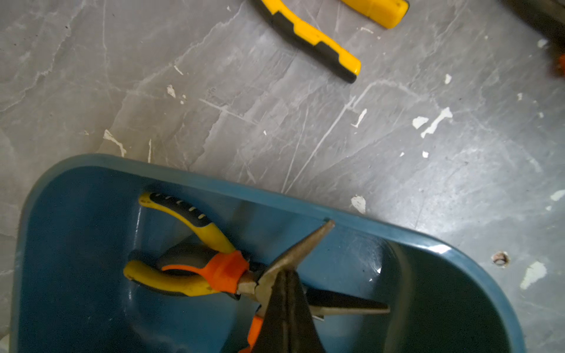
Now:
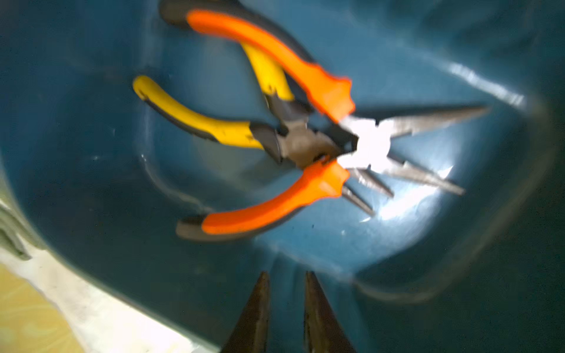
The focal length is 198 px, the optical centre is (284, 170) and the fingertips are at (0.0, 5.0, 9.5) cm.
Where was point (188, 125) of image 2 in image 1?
[164, 290]
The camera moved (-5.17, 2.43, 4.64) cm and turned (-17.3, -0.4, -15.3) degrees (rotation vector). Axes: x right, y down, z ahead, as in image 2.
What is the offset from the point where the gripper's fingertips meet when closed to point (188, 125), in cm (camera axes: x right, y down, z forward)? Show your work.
Same point in image 1: (164, 290)
Lens distortion: small, but non-square pixels can throw off triangulation
Depth ~ 11.6 cm
Right of the camera = (x - centre x) * depth / focal length = (188 - 284) * 11.6 / 198 = -5.6 cm
Down from the camera = (y - centre y) * depth / focal length = (125 - 170) * 11.6 / 198 = -2.6 cm
Offset = (right, down, depth) - fingertips = (-5.6, -2.6, 11.6) - (0.0, 5.0, 9.5) = (-5.6, -7.6, 2.1) cm
Between the fingers? no
